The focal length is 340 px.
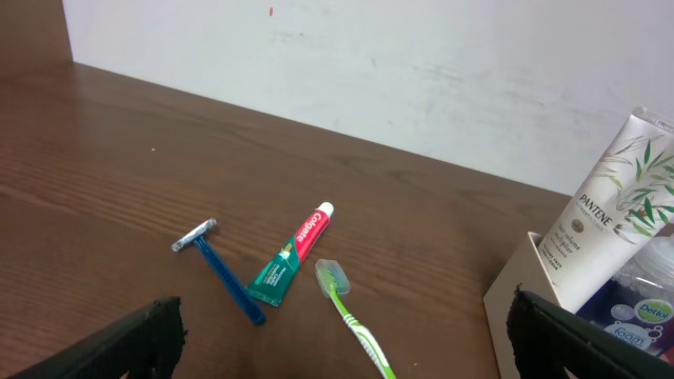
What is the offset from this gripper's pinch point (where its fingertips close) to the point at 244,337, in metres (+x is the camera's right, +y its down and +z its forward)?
(-0.071, 0.079, 0.164)

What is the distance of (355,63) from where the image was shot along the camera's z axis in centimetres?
55.7

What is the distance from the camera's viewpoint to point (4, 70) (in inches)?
21.16

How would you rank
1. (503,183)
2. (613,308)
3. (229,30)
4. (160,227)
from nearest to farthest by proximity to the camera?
(613,308)
(160,227)
(229,30)
(503,183)

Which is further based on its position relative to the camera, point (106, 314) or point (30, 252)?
point (30, 252)

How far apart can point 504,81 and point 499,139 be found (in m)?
0.098

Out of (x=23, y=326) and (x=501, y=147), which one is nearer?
(x=23, y=326)

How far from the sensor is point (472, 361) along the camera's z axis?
0.285m

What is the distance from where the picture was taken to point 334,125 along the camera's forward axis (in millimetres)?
618

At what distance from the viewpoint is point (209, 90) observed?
24.32 inches

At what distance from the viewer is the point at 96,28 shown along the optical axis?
23.28 inches

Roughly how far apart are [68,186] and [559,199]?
714 mm

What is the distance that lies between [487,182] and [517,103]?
0.450 ft

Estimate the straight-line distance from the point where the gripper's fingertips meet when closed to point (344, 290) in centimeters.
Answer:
22.9

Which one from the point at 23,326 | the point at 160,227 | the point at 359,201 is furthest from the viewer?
the point at 359,201

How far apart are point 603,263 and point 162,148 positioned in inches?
19.11

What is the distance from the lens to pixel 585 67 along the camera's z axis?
0.509 meters

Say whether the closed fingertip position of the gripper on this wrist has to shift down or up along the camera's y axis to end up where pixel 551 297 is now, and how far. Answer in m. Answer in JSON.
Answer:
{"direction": "down", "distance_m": 0.041}

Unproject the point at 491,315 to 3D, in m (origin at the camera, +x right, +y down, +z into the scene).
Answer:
(0.141, 0.117, 0.316)

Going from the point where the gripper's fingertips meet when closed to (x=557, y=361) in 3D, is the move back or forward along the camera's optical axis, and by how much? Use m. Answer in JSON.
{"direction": "back", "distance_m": 0.028}

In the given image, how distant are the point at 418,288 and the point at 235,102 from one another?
468 millimetres

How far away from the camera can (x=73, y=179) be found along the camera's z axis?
0.366 metres

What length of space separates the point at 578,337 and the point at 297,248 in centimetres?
27.9

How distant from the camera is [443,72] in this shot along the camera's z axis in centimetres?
54.3

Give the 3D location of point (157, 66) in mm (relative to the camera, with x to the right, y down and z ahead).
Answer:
(-328, -222, 610)

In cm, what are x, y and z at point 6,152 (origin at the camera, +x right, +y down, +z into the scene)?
(-37.4, -4.3, 38.1)

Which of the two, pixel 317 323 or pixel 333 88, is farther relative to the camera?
pixel 333 88
